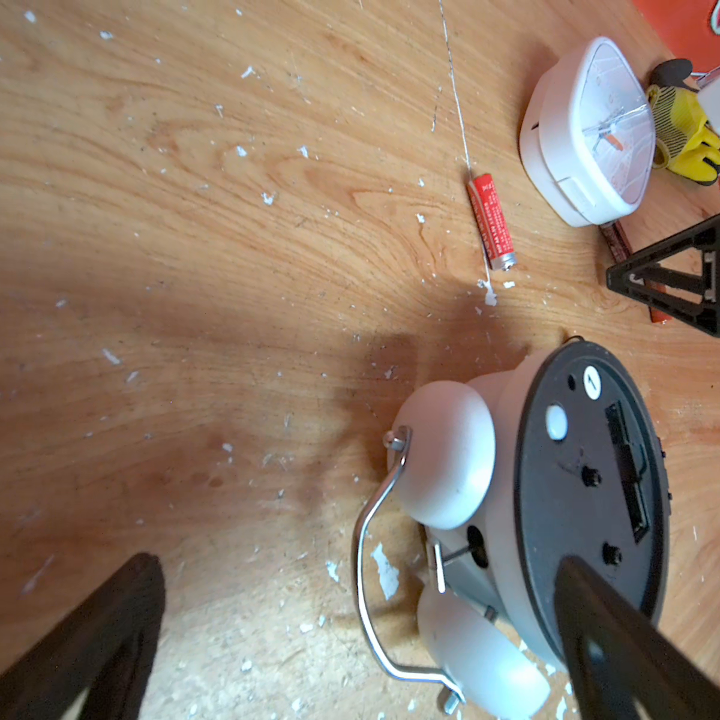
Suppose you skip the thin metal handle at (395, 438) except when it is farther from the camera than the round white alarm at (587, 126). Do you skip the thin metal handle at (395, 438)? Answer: Yes.
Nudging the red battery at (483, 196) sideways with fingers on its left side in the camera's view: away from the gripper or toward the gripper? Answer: Away from the gripper.
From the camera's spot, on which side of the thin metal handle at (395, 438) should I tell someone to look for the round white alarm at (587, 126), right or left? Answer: Right.
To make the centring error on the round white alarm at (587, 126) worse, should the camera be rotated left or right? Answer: Left.
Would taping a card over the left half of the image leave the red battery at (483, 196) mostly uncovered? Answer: Yes.
